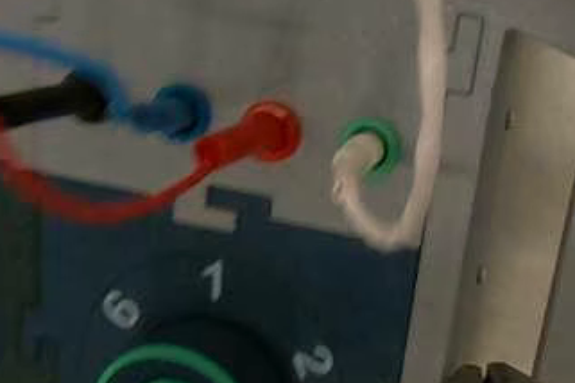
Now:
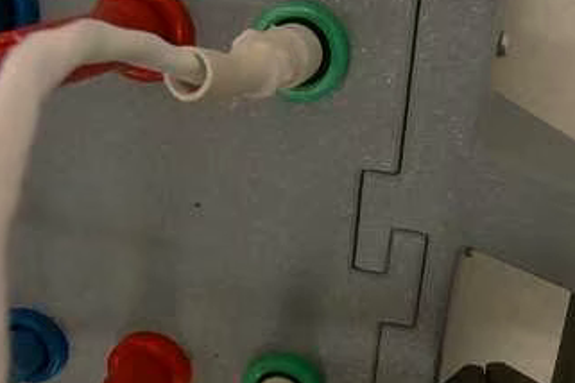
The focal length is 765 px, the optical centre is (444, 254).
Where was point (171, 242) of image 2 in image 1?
[295, 23]
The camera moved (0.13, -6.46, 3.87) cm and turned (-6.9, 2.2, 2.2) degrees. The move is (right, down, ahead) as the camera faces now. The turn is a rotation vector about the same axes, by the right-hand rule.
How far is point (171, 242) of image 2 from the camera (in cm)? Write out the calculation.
Same point in image 1: (295, 23)
Lens distortion: small
Without the rotation = (295, 23) rotated by (6.9, -2.2, -2.2) degrees = (246, -77)
Parallax in y = -77 - 242 = -319 px
Pixels from centre = -77 - 254 = -331 px
Depth = (focal length * move down - pixels from centre * move ahead) / parallax = (765 * (-6.46) - (-331) * 3.87) / (-319) = (-4941.9 - (-1280.97)) / (-319) = -3660.93 / (-319) = 11.5 cm
